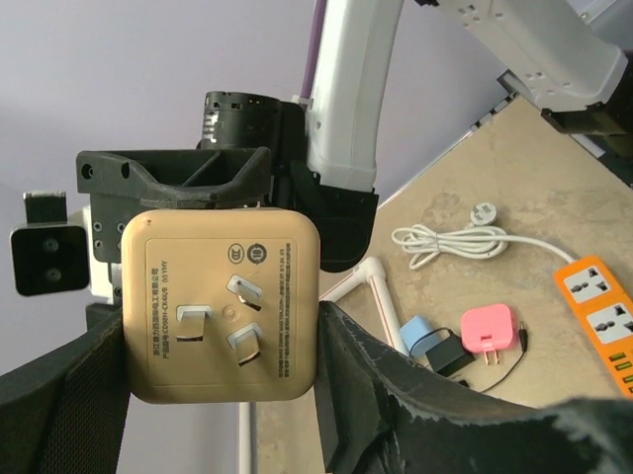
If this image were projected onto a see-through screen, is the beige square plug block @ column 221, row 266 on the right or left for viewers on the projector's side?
left
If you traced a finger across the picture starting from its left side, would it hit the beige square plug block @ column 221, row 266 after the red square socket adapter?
no
